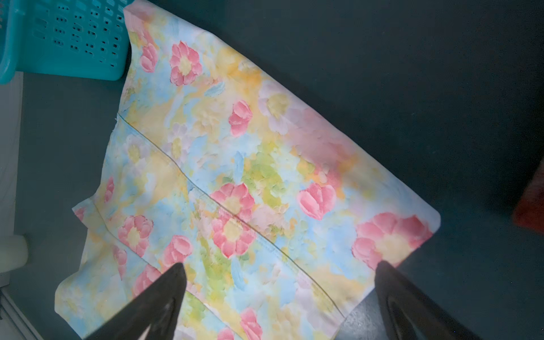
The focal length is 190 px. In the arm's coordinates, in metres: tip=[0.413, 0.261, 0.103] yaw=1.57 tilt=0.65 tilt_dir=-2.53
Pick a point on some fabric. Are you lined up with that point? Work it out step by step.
Fabric: pixel (238, 189)
Spot straight below the gripper: (312, 230)
Gap right in the image ≈ -0.076 m
Gap up in the image ≈ 0.032 m
Image right, in the arm's axes = (cos(yaw), sin(yaw)) = (cos(1.57), sin(1.57)) = (0.001, 1.000)
Image up, in the arm's axes = (-sin(yaw), cos(yaw)) = (-1.000, 0.001)
Move = gap right × image right + gap up × image up = -0.076 × (0.001, 1.000) + 0.032 × (-1.000, 0.001) = (-0.032, -0.076) m
Target = tip + move = (0.413, 0.261) + (-0.032, -0.076) = (0.381, 0.185) m
Length of the move = √((-0.032)² + (-0.076)²) = 0.082 m
Lined up (within 0.02 m)? 0.082 ≥ 0.02, so no
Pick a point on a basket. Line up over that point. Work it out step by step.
Basket: pixel (59, 37)
Spot straight below the gripper: (312, 230)
Gap right in the image ≈ -0.245 m
Gap up in the image ≈ 0.181 m
Image right, in the arm's axes = (cos(yaw), sin(yaw)) = (cos(1.57), sin(1.57)) = (0.001, 1.000)
Image up, in the arm's axes = (-sin(yaw), cos(yaw)) = (-1.000, 0.001)
Move = gap right × image right + gap up × image up = -0.245 × (0.001, 1.000) + 0.181 × (-1.000, 0.001) = (-0.181, -0.245) m
Target = tip + move = (0.413, 0.261) + (-0.181, -0.245) = (0.232, 0.016) m
Length of the move = √((-0.181)² + (-0.245)²) = 0.305 m
Lined up already (within 0.02 m)? 0.305 ≥ 0.02, so no
